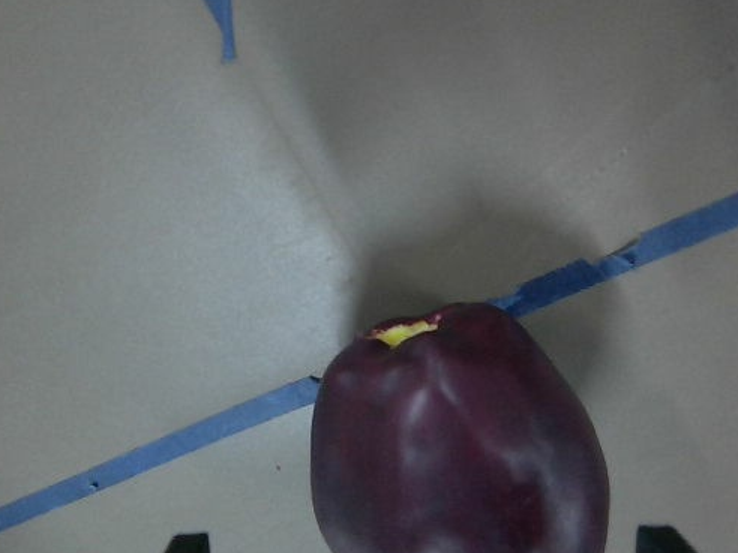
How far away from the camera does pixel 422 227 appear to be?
0.658 feet

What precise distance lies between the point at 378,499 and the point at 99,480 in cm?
13.6

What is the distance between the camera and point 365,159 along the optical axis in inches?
7.61

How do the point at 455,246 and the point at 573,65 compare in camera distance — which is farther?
the point at 455,246

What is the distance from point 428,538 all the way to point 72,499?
16.2 cm

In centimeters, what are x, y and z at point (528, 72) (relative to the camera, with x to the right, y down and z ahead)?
(4.1, -5.2, 18.0)

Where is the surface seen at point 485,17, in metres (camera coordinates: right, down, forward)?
(0.029, -0.064, 0.175)

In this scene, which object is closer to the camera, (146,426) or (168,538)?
(146,426)

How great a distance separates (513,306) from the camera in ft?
0.69

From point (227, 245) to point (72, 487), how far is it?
0.403ft

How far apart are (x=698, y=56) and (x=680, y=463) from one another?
13.1 centimetres

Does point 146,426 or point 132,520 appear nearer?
point 146,426

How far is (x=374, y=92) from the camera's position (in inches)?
7.29

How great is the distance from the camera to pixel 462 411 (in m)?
0.16

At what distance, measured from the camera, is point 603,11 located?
0.564 ft

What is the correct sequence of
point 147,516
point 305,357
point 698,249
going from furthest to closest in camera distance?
point 147,516 → point 305,357 → point 698,249

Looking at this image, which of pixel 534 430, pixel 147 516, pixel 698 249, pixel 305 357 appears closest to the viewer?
pixel 534 430

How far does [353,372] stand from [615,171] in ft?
0.29

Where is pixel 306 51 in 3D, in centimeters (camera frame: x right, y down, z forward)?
(-1.6, -5.8, 18.2)

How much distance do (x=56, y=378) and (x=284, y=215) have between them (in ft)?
0.34

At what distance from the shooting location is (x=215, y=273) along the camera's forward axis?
8.40 inches

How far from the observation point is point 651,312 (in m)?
0.21

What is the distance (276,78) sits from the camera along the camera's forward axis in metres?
0.19
